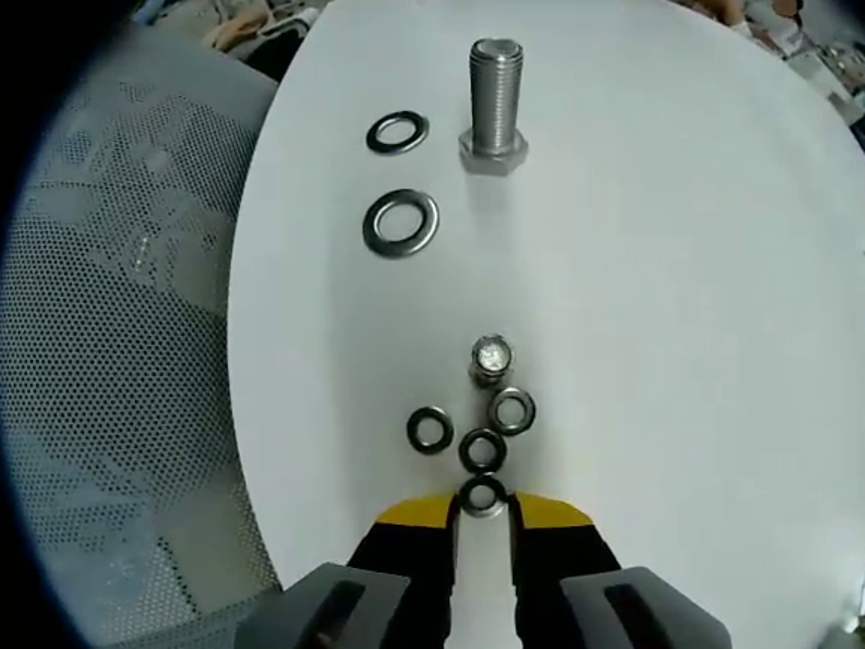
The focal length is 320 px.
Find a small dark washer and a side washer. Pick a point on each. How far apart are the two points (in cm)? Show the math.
Small dark washer: pixel (483, 496), depth ≈ 12.6 cm
Side washer: pixel (431, 430), depth ≈ 12.9 cm
Difference across the image ≈ 3.6 cm
Depth difference = 12.9 - 12.6 = 0.3 cm
Distance = sqrt(difference across the image^2 + depth difference^2) = sqrt(3.6^2 + 0.3^2) = 3.6 cm
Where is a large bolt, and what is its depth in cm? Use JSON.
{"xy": [493, 102], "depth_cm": 9.6}
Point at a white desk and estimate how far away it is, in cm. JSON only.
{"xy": [690, 297], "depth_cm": 13.1}
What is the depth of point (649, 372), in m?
0.128
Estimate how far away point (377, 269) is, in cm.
13.6
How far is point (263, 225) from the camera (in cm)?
14.2
